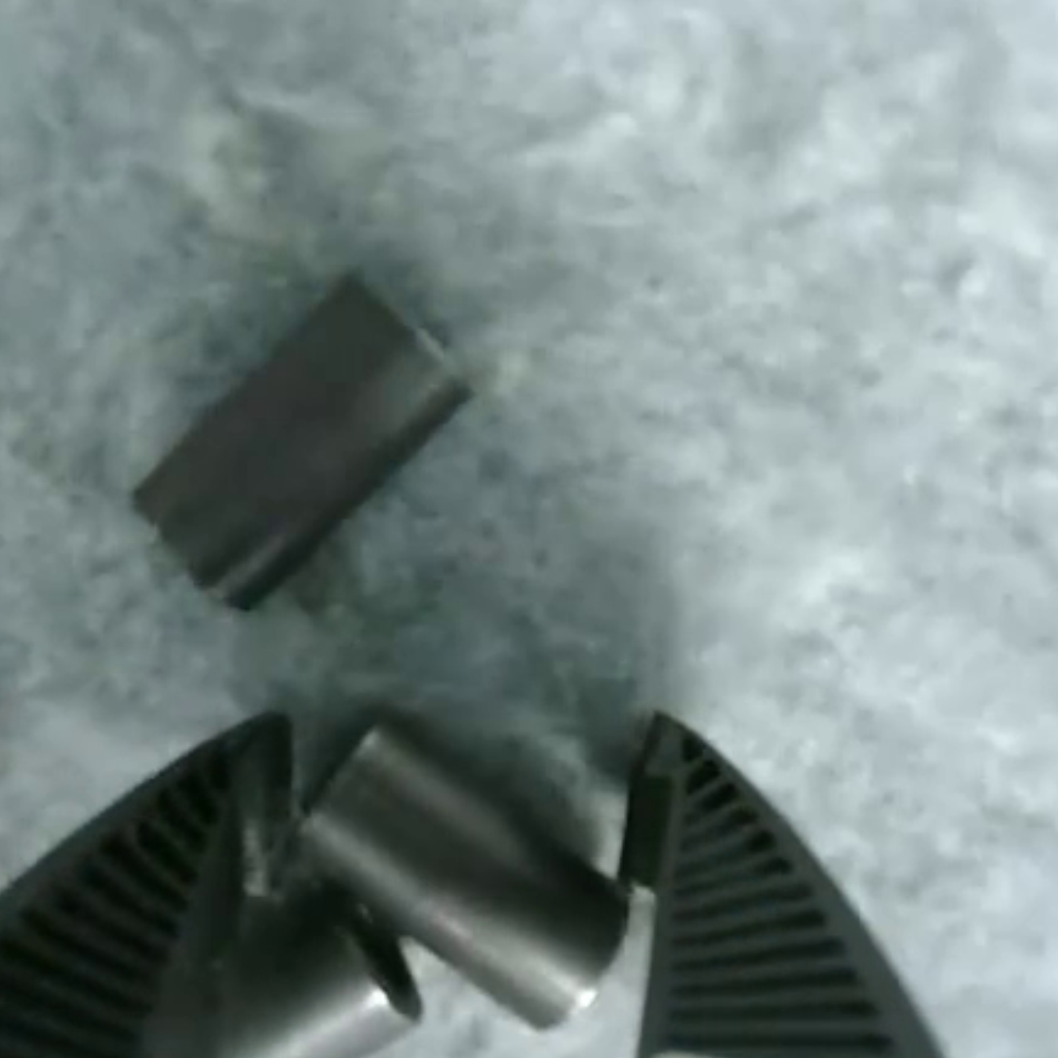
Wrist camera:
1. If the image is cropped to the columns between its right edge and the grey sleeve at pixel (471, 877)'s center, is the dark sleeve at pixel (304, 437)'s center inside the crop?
no
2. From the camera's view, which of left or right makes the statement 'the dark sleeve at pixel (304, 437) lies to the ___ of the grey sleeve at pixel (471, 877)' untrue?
right
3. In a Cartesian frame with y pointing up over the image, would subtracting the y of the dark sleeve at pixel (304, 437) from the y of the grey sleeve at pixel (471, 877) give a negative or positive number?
negative
